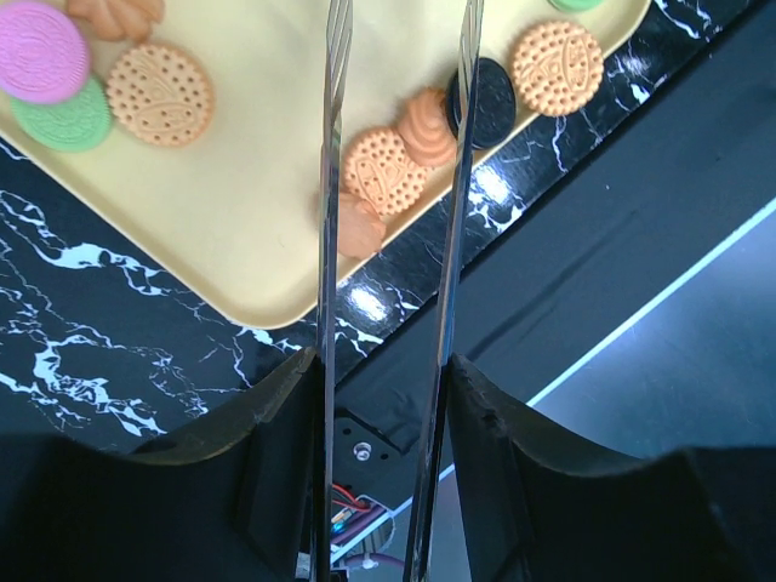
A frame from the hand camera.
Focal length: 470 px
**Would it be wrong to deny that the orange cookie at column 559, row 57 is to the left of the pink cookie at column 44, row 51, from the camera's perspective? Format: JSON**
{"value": "no"}

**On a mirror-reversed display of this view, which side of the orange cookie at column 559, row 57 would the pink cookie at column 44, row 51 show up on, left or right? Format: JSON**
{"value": "right"}

